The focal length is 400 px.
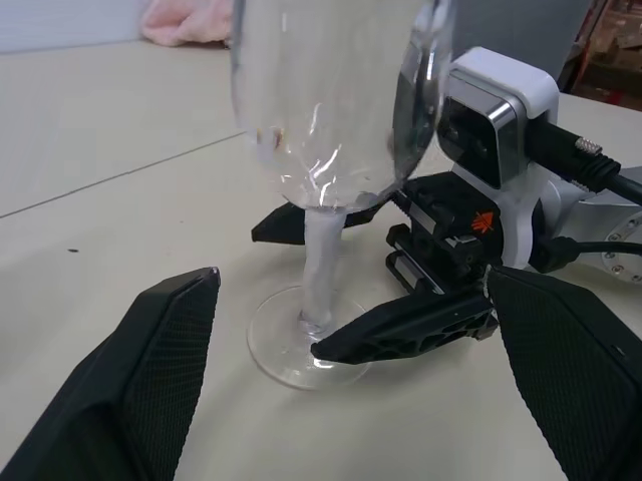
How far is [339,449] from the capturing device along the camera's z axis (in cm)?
16.8

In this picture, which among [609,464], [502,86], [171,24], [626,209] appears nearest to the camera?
[609,464]

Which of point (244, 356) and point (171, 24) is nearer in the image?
point (244, 356)

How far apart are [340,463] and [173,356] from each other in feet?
0.400

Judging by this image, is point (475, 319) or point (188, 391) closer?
point (188, 391)

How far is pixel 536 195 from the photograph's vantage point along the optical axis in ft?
0.570

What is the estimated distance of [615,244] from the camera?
0.727 ft

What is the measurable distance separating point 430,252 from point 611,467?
140mm

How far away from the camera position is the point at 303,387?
18.9 cm

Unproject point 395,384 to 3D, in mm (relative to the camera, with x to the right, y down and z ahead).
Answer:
(36, 68, 192)

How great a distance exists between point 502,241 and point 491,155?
46 millimetres

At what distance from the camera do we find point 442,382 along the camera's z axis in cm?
19.3

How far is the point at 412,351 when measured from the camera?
16.3 cm

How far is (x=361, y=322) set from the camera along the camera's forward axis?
0.156m

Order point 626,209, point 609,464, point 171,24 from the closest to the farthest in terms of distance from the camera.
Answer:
point 609,464 < point 626,209 < point 171,24

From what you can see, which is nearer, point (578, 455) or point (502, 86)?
point (578, 455)

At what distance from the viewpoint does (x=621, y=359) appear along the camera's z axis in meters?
0.060

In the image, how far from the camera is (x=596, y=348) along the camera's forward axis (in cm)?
6.4

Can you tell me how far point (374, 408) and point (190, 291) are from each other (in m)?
0.131

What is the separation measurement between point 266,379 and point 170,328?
133mm

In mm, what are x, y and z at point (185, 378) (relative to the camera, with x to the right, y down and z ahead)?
(-26, 26, 77)

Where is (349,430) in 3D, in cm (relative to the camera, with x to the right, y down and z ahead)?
(1.3, 8.2, 17.4)

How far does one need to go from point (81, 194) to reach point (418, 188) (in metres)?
0.252
